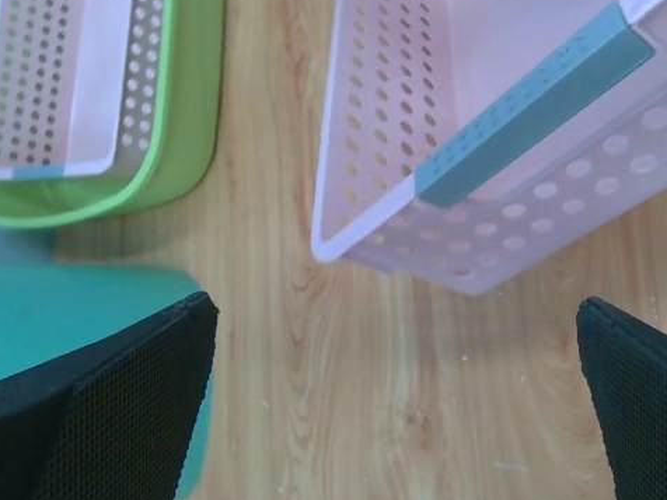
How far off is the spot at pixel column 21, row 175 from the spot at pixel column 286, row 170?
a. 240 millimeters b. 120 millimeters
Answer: a.
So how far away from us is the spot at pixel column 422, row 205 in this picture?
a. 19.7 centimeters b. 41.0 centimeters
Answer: a.
